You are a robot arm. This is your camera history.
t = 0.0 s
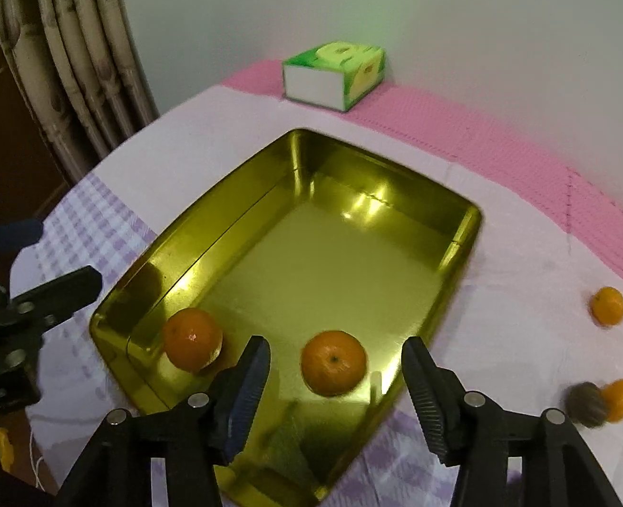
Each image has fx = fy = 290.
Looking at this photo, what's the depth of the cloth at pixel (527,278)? Around 0.202 m
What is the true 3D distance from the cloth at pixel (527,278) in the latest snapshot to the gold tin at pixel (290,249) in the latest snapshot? Around 0.205 m
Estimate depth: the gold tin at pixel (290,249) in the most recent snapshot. Around 0.229 m
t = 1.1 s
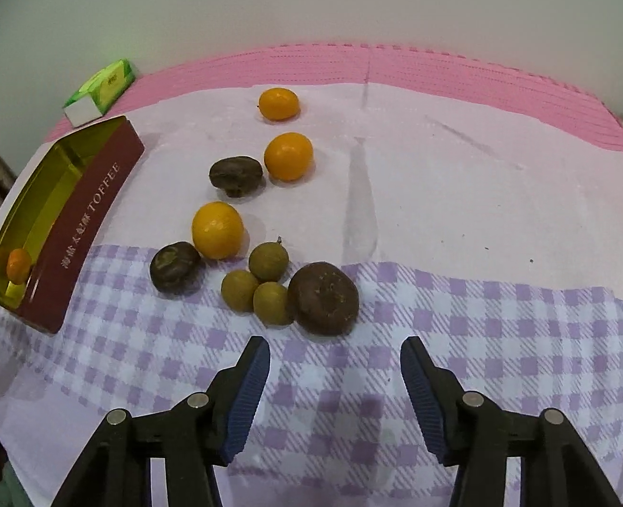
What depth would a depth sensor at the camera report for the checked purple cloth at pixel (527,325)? Around 0.152 m
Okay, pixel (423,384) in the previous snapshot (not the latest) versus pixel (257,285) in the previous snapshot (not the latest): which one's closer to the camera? Pixel (423,384) in the previous snapshot (not the latest)
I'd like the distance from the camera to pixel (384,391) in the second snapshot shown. Around 0.145 m
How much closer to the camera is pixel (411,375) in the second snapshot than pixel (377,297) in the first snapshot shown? 0.105 m
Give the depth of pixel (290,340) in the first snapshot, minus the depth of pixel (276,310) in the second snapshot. 0.029 m
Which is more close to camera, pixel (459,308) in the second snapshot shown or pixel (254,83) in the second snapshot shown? Pixel (459,308) in the second snapshot shown
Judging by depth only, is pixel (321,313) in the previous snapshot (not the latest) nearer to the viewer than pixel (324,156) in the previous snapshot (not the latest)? Yes
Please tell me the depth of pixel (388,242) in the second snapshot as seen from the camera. Around 0.194 m
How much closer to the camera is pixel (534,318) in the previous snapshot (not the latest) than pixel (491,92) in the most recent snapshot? 0.116 m
